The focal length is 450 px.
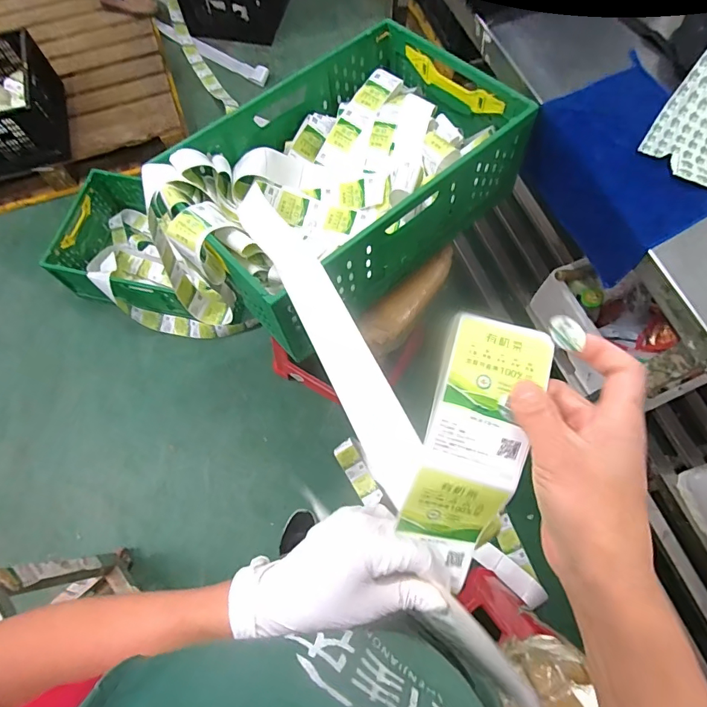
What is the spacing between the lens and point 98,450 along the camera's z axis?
64.85 inches

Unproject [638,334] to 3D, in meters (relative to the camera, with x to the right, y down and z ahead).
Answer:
(0.707, -0.048, 1.104)

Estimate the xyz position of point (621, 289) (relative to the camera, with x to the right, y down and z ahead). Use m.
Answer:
(0.701, -0.167, 1.166)

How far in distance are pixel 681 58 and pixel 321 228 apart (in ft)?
2.365

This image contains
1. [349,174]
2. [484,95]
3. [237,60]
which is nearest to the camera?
[484,95]

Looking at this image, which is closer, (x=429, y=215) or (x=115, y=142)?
(x=429, y=215)

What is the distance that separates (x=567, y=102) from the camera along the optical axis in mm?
772

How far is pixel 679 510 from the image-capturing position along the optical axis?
1.104 meters

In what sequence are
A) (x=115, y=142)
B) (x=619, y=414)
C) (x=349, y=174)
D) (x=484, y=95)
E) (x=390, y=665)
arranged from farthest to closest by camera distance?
(x=115, y=142), (x=349, y=174), (x=484, y=95), (x=390, y=665), (x=619, y=414)

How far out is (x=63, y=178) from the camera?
2.113 metres

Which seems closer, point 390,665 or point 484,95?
point 390,665

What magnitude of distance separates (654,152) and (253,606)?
0.875 metres

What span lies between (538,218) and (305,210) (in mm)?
788

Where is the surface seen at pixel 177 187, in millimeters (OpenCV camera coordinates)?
(-309, -292, 786)

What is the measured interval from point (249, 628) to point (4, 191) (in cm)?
274.7

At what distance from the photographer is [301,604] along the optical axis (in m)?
0.295

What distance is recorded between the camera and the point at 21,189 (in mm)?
2180

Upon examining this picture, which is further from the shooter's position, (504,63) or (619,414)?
(504,63)

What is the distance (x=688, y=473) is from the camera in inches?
43.04

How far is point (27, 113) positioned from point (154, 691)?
228.5cm

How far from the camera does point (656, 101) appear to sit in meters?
0.777

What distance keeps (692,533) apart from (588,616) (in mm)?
1127

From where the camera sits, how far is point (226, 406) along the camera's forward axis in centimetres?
161.2
